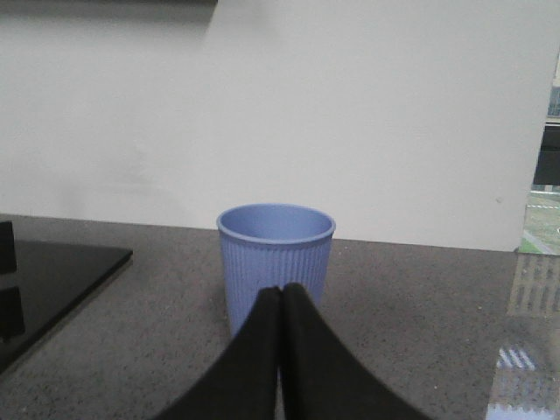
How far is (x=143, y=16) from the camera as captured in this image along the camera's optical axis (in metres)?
0.529

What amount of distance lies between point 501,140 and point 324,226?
1.071 feet

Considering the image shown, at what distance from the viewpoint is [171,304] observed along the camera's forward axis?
39.1cm

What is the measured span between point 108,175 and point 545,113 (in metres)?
0.553

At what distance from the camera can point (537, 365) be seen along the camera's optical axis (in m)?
0.328

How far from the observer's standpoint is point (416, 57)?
50.4cm

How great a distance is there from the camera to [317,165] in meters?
0.556

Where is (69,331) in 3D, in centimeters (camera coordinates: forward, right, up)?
(34.6, -17.1, -10.4)

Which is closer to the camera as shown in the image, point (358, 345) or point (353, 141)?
point (358, 345)

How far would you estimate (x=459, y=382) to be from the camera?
305 millimetres

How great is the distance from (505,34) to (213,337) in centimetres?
44.7

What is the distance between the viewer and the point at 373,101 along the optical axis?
525 mm

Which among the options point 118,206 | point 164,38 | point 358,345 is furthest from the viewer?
point 118,206

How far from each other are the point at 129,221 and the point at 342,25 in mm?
380

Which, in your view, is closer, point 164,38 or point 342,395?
point 342,395

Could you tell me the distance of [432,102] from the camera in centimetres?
51.6

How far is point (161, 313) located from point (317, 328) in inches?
12.68

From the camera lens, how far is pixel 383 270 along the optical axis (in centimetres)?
48.0

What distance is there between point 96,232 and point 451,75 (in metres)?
0.477

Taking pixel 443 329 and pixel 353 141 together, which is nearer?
pixel 443 329

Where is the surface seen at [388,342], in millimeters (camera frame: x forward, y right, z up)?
(348, 85, -115)

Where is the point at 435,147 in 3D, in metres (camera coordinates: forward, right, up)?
(0.531, 0.187, 0.066)

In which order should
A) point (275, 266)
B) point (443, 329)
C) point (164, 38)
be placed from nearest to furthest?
point (275, 266) → point (443, 329) → point (164, 38)
